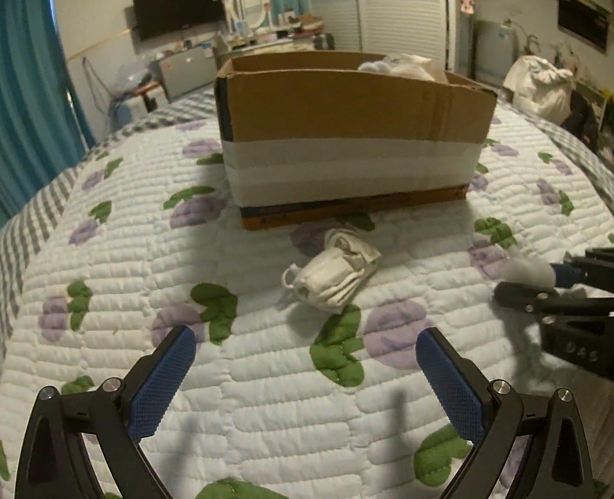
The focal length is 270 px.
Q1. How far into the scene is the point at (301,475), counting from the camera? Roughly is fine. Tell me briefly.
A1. The distance between the lens and the point at (301,475) is 10 cm.

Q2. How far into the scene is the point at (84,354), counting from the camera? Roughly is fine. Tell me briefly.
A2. The distance between the lens and the point at (84,354) is 14 cm.

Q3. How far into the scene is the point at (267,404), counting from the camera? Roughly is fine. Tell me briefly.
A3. The distance between the lens and the point at (267,404) is 12 cm.

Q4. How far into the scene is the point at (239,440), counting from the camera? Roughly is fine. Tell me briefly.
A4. The distance between the lens and the point at (239,440) is 11 cm.

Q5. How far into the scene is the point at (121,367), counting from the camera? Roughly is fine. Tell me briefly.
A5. The distance between the lens and the point at (121,367) is 14 cm.

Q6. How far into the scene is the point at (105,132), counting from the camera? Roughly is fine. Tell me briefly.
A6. The distance between the lens and the point at (105,132) is 139 cm.

